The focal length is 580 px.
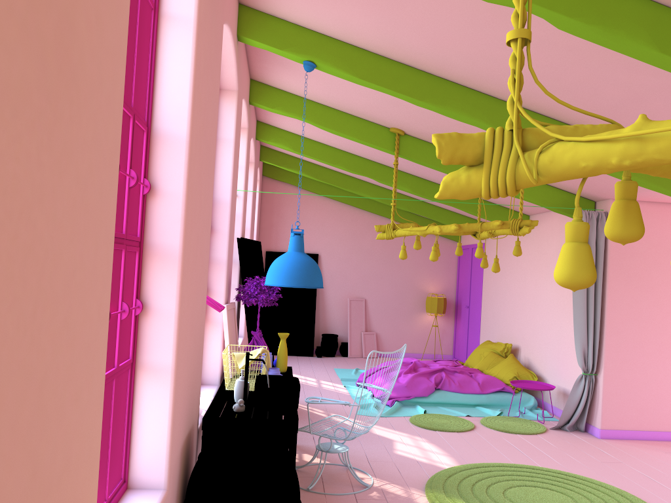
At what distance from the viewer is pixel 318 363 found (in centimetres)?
1155

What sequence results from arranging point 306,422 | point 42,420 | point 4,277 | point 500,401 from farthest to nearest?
point 500,401, point 306,422, point 42,420, point 4,277

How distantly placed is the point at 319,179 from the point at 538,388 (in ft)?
17.8

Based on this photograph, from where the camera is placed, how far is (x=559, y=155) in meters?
1.43

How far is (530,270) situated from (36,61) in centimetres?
901

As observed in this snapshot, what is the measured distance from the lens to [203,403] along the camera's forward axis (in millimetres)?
4744

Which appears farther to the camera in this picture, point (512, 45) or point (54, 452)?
point (512, 45)

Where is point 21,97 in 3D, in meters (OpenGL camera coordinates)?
(-0.57, 0.29, -1.06)

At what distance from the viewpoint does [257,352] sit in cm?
485

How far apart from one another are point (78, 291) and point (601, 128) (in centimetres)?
143

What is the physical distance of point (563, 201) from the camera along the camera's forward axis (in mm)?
7418

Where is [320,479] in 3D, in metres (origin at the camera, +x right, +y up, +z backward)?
(-0.14, -1.96, -5.15)

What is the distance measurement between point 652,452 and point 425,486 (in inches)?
126

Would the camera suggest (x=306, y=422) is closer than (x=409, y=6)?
No

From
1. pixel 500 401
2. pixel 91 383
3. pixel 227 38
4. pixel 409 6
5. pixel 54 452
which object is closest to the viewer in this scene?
pixel 54 452

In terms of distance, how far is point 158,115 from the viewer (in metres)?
2.94

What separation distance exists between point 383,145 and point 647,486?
4.58 metres

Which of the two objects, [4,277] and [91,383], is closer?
[4,277]

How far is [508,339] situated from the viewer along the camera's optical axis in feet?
32.8

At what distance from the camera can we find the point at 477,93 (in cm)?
524

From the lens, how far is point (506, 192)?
1577mm

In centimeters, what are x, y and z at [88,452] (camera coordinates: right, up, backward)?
(-67, -53, -158)

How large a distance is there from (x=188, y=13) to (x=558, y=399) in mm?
7232
